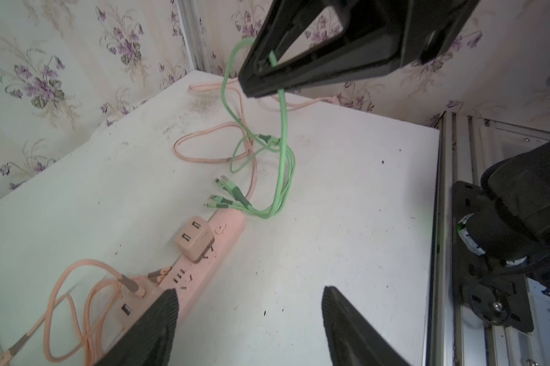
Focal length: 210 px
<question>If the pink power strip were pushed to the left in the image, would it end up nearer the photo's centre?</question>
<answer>no</answer>
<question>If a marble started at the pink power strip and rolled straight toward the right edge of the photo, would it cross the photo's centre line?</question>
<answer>yes</answer>
